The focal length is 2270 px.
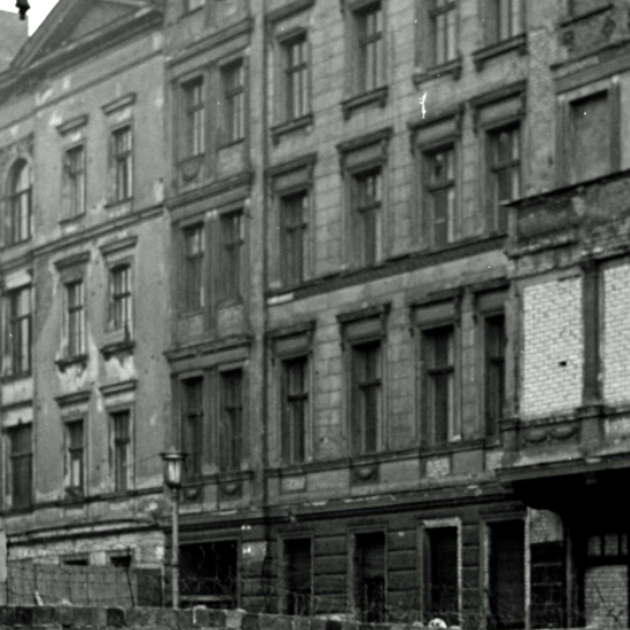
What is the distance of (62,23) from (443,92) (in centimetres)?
1431

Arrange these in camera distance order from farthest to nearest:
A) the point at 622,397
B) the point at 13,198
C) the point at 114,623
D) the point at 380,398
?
the point at 13,198 → the point at 380,398 → the point at 622,397 → the point at 114,623

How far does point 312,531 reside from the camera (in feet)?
139

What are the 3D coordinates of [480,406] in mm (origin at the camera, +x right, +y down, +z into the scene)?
(2823, 1569, 38598)

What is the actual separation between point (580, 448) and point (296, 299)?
1036cm

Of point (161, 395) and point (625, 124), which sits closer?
point (625, 124)

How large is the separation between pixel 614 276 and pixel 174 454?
9.12 meters

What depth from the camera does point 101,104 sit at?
50764mm

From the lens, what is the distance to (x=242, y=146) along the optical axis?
45.8 metres

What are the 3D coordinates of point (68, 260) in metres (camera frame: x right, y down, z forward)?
(-5.59, -1.24, 51.55)

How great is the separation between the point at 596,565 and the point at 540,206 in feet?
19.0

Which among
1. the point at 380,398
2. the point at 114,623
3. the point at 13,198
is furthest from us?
the point at 13,198

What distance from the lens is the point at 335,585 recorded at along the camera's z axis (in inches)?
1643

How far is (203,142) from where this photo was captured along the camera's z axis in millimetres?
47156

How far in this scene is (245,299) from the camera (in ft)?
149

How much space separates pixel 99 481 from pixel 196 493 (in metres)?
3.96

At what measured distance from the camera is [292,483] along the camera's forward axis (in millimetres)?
43335

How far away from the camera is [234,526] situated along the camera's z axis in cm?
4464

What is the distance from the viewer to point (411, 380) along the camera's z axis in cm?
4039

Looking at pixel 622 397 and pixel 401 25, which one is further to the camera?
pixel 401 25

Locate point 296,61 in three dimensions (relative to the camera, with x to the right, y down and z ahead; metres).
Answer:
(-0.36, -4.99, 44.82)

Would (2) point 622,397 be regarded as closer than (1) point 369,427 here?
Yes

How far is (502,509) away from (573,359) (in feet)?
12.7
